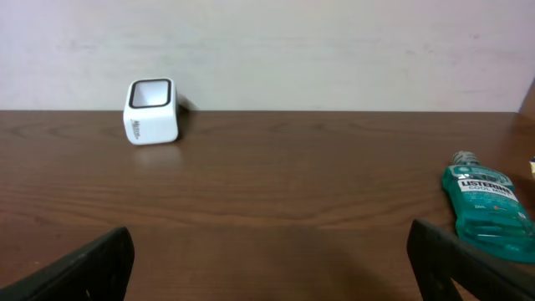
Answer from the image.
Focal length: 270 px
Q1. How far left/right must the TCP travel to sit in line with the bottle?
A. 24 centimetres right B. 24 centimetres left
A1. A

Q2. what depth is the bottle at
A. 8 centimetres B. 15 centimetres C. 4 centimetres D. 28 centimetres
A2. D

